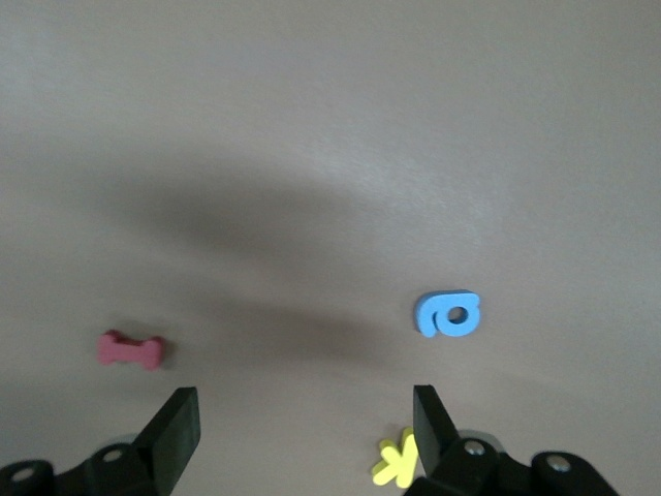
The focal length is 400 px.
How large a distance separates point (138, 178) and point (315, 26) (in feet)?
0.39

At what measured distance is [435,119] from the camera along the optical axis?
0.21 meters

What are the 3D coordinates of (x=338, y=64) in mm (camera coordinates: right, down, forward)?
(3, -94, 202)

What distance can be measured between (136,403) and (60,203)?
0.12m

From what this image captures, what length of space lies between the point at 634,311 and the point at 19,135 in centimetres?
34.5

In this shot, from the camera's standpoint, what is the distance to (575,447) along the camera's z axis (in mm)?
236

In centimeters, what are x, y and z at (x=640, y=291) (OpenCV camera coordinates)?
(17.5, 2.4, 22.5)

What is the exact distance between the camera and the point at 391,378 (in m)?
0.23

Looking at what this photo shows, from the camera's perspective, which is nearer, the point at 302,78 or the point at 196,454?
the point at 302,78

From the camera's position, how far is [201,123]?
0.667ft

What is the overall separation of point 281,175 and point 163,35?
8.9 centimetres

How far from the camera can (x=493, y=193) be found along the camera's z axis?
214 millimetres

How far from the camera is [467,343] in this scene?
0.23 metres

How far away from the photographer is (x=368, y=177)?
0.690ft

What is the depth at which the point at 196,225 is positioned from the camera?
0.21 meters

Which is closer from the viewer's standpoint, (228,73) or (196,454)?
(228,73)
